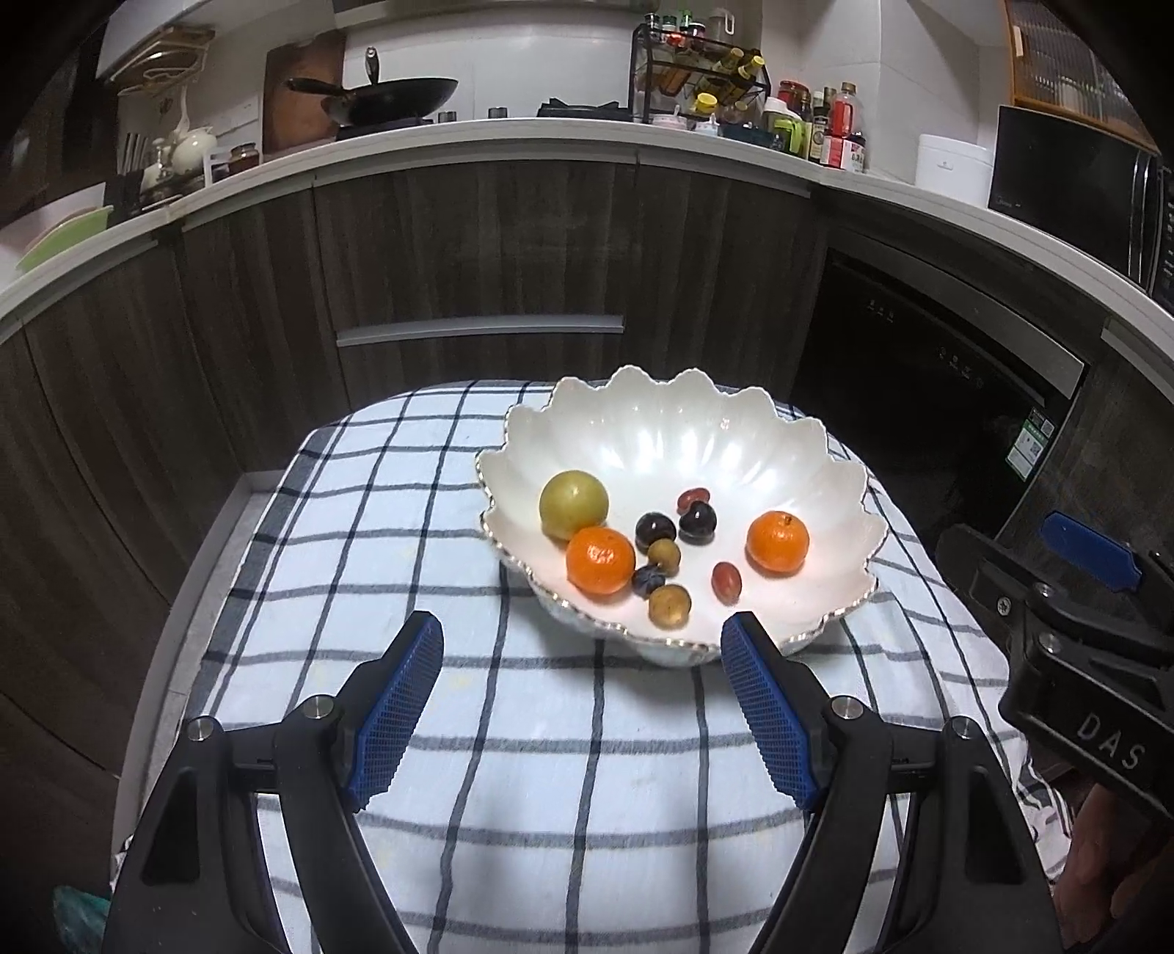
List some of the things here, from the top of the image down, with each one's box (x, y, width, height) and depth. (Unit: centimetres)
1. white scalloped bowl: [476, 366, 411, 300]; 39.4 cm
2. green round fruit: [539, 470, 70, 72]; 29.0 cm
3. blueberry: [679, 500, 38, 45]; 31.5 cm
4. blueberry: [635, 511, 42, 42]; 30.5 cm
5. blueberry: [631, 564, 35, 35]; 28.1 cm

